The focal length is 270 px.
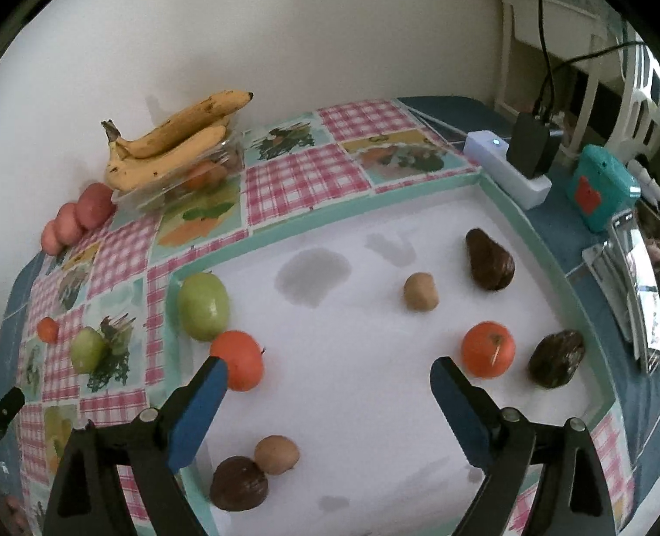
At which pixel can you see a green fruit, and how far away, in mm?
[203,306], 169 mm

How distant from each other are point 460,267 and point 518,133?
0.165 metres

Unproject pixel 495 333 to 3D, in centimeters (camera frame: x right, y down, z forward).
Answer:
(9.8, 3.7, 13.3)

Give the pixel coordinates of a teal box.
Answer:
(601,194)

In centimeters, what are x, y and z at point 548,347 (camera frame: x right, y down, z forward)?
(14.3, 4.9, 12.6)

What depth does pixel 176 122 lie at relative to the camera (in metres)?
0.257

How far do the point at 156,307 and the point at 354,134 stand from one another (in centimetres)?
31.8

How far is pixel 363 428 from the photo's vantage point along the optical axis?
142 mm

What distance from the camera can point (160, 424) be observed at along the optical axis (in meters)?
0.059

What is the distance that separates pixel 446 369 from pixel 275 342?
4.86 inches

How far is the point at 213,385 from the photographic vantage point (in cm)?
8.9

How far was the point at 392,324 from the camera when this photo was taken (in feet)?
0.582

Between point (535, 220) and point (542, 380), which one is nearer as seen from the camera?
point (542, 380)

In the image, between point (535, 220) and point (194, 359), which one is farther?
point (535, 220)

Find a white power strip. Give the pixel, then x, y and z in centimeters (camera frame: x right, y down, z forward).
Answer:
(508, 170), at (19.3, -11.0, 23.0)

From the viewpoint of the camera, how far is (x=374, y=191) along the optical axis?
9.67 inches

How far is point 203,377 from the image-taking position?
8.5 cm

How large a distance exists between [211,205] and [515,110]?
0.559m

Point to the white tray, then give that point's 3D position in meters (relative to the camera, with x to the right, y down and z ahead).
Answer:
(329, 213), at (0.000, -0.043, 0.208)

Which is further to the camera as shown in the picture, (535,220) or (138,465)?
(535,220)

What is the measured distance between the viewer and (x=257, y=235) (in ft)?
0.665
